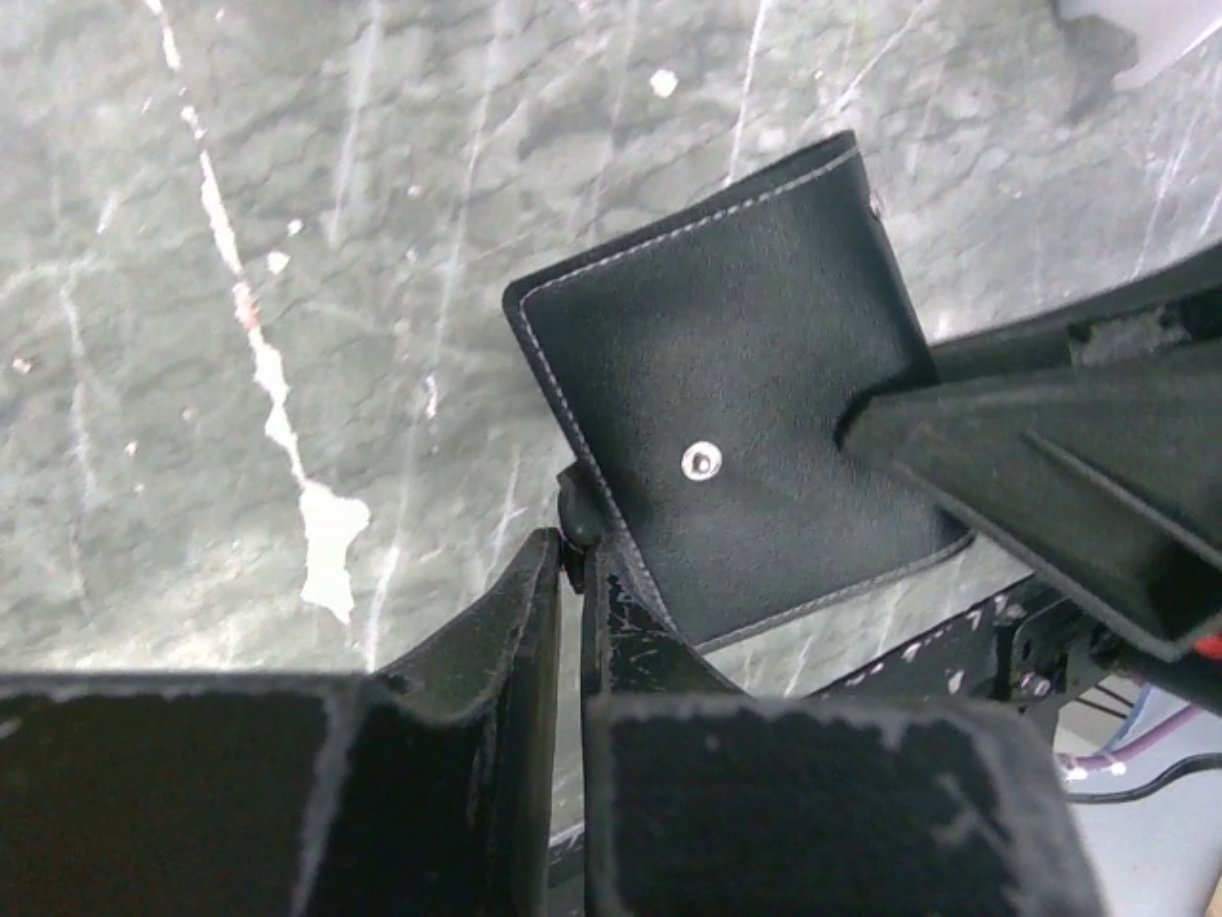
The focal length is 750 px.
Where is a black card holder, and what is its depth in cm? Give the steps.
Pixel: (701, 348)
Endpoints: (676, 217), (847, 592)
Span in the image = √((847 - 676)² + (592 - 217)²) = 412 px
Real span ≈ 9.5 cm
Distance from the camera = focal length · real span / span in the image = 750 · 9.5 / 412 = 17.3 cm
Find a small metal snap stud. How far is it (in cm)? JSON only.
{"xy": [701, 459], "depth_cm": 16.8}
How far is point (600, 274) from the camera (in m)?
0.177
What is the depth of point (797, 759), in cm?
3.8
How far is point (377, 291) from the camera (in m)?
0.180
